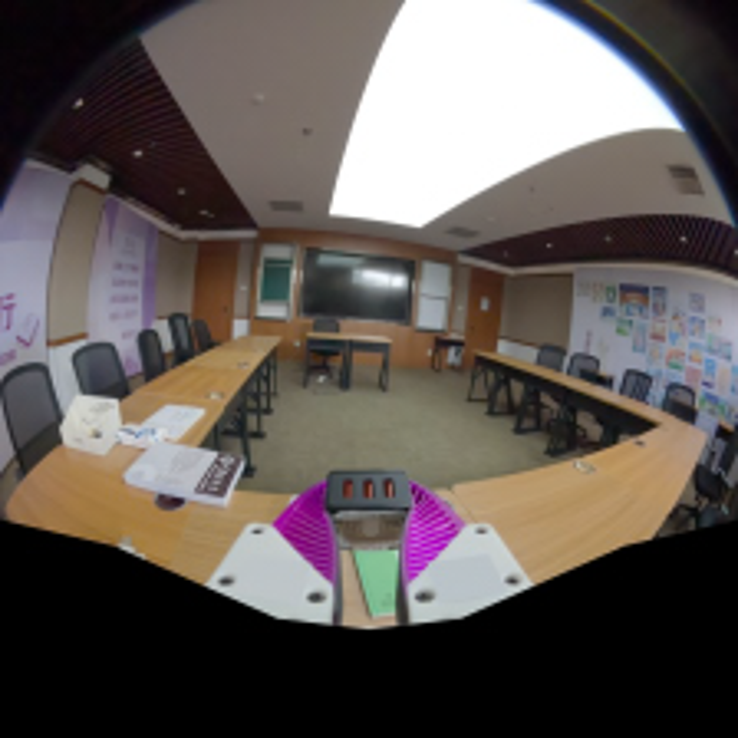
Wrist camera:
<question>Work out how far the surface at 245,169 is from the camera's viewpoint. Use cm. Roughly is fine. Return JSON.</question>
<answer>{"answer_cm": 236}</answer>
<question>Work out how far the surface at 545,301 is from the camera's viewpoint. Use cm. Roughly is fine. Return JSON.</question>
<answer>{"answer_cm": 524}</answer>
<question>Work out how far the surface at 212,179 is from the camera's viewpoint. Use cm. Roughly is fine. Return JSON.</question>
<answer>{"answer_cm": 249}</answer>
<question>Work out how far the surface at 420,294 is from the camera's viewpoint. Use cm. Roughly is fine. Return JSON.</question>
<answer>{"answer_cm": 592}</answer>
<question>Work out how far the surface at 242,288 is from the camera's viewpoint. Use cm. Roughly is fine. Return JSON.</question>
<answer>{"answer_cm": 521}</answer>
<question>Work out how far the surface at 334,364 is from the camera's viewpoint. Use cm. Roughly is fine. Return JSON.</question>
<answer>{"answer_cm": 535}</answer>
